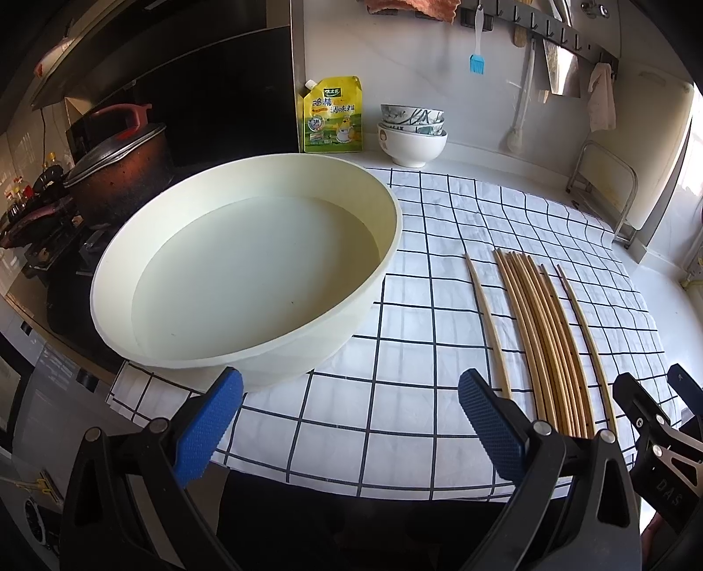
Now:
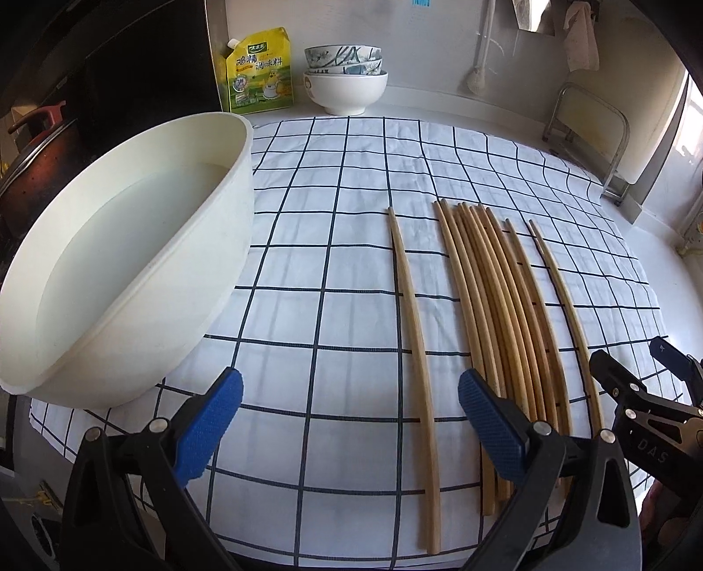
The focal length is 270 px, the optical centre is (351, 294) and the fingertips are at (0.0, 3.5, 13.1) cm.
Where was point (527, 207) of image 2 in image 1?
[555, 254]
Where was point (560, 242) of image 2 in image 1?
[579, 281]
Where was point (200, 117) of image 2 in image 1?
[306, 156]
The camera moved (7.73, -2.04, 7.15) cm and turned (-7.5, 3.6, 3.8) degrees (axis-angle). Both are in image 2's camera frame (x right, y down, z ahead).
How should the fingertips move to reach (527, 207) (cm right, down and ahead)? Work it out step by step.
Same point in image 1: (555, 254)
Lens distortion: too large to triangulate
Depth by eye ≈ 24.0 cm
Right of the camera ≈ 19.5 cm
Down from the camera ≈ -9.6 cm
Offset = (right, down, depth) − fingertips = (19.5, -9.6, 24.0) − (0.0, 3.5, 13.1) = (19.5, -13.1, 10.9) cm
Between the fingers? no
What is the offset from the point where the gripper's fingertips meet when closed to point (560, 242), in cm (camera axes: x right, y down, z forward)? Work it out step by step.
Same point in image 1: (579, 281)
Lens distortion: too large to triangulate
Depth by eye ≈ 21.3 cm
Right of the camera ≈ 21.8 cm
Down from the camera ≈ -5.4 cm
Offset = (right, down, depth) − fingertips = (21.8, -5.4, 21.3) − (0.0, 3.5, 13.1) = (21.8, -8.9, 8.2) cm
Between the fingers? no
